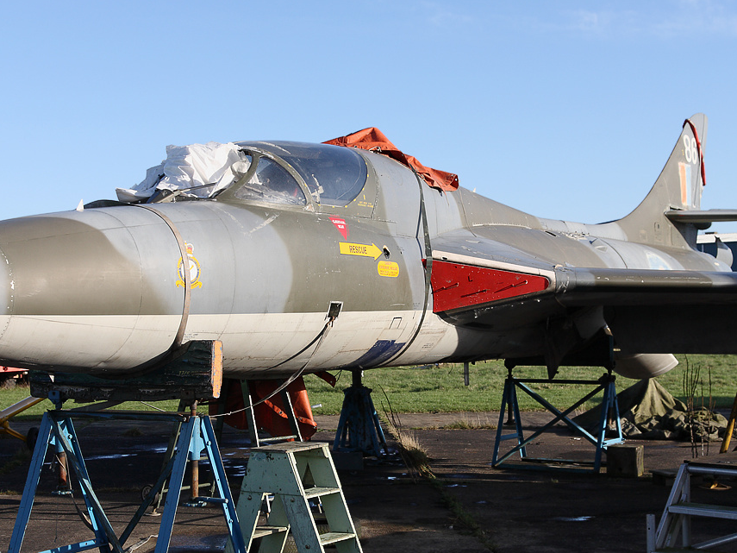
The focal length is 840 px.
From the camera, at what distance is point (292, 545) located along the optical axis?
21.0ft

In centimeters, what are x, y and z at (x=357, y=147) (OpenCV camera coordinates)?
(-11, -120, 784)

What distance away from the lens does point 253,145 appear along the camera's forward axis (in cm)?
669

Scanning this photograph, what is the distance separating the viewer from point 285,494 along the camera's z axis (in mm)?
5623

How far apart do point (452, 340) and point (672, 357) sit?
22.6ft

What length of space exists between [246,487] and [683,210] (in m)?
11.2

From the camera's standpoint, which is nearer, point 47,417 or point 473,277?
point 47,417

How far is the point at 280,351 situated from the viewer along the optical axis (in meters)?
5.89

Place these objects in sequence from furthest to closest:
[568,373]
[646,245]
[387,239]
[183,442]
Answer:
[568,373] > [646,245] > [387,239] > [183,442]

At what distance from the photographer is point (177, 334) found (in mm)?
4990

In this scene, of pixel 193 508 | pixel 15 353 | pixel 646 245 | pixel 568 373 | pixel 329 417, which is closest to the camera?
pixel 15 353

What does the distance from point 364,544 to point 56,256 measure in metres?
3.55

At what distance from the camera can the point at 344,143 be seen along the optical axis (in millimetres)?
8140

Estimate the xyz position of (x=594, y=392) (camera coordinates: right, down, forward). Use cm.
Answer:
(284, 146, 1057)

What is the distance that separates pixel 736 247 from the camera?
194 ft

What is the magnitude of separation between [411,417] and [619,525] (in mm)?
9898

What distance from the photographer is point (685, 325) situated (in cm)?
1039

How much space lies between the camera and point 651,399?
1502cm

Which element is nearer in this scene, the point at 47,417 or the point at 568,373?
the point at 47,417

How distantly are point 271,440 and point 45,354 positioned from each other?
7.55 ft

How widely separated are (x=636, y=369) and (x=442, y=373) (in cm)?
1739

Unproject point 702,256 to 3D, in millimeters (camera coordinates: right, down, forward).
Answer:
(5723, -336, 14536)
